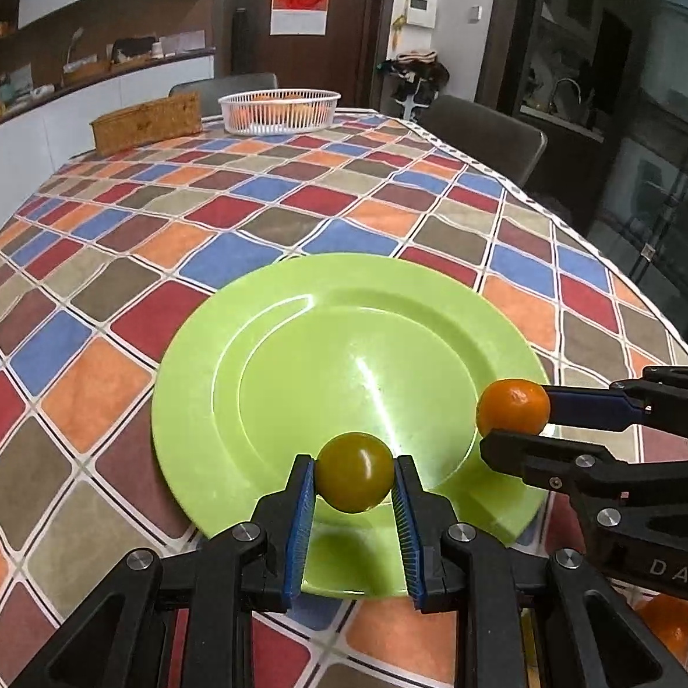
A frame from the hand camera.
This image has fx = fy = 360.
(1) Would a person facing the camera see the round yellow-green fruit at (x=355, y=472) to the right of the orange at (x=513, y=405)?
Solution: yes
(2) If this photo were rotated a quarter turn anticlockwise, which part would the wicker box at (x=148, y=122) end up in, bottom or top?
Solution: bottom
